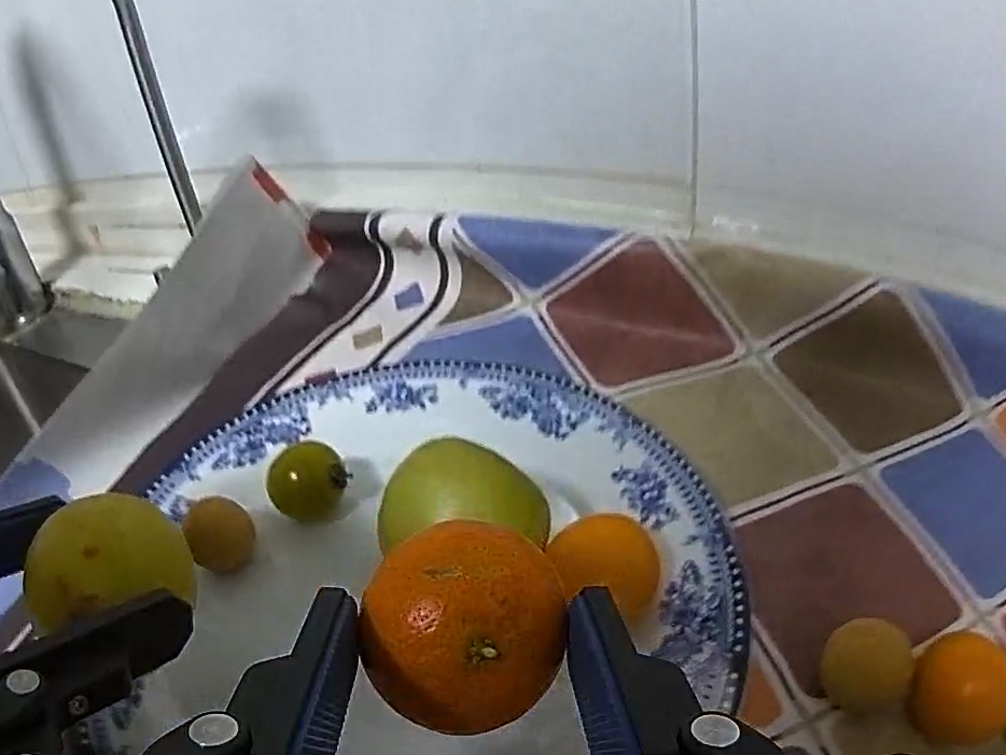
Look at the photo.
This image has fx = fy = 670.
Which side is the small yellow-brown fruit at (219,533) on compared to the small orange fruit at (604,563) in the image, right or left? left
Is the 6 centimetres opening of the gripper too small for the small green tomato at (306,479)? no
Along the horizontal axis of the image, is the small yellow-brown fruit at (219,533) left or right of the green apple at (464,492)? left
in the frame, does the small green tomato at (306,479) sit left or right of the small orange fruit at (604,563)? left
